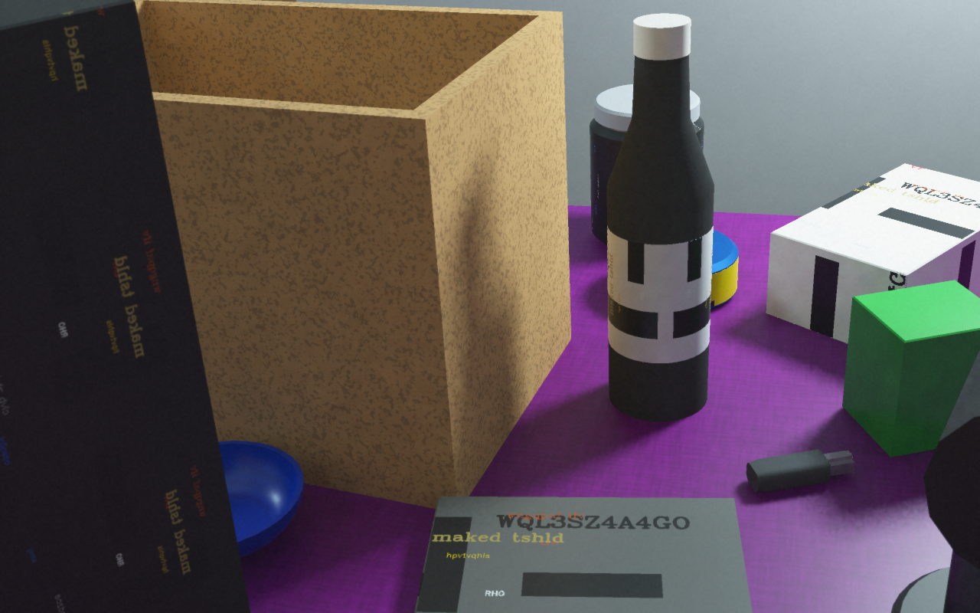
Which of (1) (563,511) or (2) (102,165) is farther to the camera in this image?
(1) (563,511)

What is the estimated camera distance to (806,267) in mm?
783

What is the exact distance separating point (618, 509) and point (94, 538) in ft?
0.926

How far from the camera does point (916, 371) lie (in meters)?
0.642

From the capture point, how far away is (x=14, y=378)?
37.9 centimetres

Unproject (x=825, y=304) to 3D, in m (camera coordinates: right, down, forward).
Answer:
(0.219, -0.001, 0.781)

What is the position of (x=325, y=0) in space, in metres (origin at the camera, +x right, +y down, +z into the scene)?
(-0.175, -0.326, 1.278)

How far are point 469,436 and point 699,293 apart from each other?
155 millimetres

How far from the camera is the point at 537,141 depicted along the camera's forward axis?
692 mm

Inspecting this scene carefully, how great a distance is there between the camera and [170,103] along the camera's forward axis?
59.0cm

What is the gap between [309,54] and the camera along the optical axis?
76.9cm

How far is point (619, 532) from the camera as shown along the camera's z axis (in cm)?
59.6

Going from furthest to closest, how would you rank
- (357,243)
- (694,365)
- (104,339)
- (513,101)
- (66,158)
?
(694,365)
(513,101)
(357,243)
(104,339)
(66,158)

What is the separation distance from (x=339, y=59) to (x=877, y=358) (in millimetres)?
375

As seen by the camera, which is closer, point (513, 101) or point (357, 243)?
point (357, 243)

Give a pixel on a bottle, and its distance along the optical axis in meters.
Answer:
[660, 237], 0.656 meters

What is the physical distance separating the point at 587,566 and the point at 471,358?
0.127m

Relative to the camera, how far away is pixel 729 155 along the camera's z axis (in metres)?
1.247
